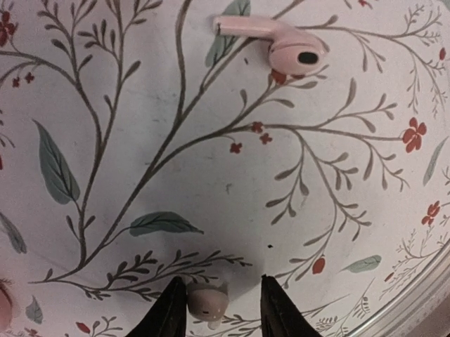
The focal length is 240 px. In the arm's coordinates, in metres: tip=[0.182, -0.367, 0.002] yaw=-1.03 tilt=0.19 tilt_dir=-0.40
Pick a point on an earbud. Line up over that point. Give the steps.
Earbud: at (297, 53)
Spot straight below the gripper: (223, 286)
Gap right in the image ≈ 0.019 m
Gap up in the image ≈ 0.089 m
Image right, in the arm's axes = (cos(yaw), sin(yaw)) = (cos(-1.03), sin(-1.03)) = (0.515, -0.857)
Image up, in the arm's axes = (-sin(yaw), cos(yaw)) = (0.857, 0.515)
Move = gap right * image right + gap up * image up = 0.019 * (0.515, -0.857) + 0.089 * (0.857, 0.515) = (0.086, 0.030) m
Target = tip + move = (0.182, -0.367) + (0.086, 0.030) = (0.268, -0.337) m
Length of the move = sqrt(0.086^2 + 0.030^2) = 0.091 m
Lined up to begin with (within 0.02 m)? 0.091 >= 0.02, so no
